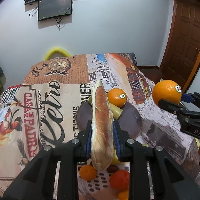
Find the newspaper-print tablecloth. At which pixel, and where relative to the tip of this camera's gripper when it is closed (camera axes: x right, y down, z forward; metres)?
[49,95], offset (-0.183, -0.050, 0.170)

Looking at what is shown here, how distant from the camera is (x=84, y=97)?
1.121 feet

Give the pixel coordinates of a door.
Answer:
(191, 39)

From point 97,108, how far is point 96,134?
0.03 meters

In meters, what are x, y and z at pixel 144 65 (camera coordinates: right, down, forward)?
(0.921, -0.723, 1.729)

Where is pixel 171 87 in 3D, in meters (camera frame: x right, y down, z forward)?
(0.121, -0.020, 0.127)

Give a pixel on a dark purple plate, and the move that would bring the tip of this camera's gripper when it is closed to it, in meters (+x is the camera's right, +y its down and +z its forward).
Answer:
(131, 122), offset (0.087, 0.035, 0.133)

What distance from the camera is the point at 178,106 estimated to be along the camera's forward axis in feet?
0.36

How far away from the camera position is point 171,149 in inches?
7.68

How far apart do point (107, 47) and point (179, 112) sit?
1.35 meters

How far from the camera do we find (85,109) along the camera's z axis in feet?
0.94

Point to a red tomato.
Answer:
(119, 180)

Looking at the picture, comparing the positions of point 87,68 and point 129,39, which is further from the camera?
point 129,39

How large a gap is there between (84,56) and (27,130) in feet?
1.61

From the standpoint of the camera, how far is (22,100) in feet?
0.88

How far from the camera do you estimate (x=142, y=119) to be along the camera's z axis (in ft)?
0.91

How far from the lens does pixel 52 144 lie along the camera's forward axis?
0.669 ft

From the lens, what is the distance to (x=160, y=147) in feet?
0.20

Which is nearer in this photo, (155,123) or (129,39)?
(155,123)

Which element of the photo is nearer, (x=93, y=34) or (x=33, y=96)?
(x=33, y=96)

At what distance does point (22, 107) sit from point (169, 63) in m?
2.30
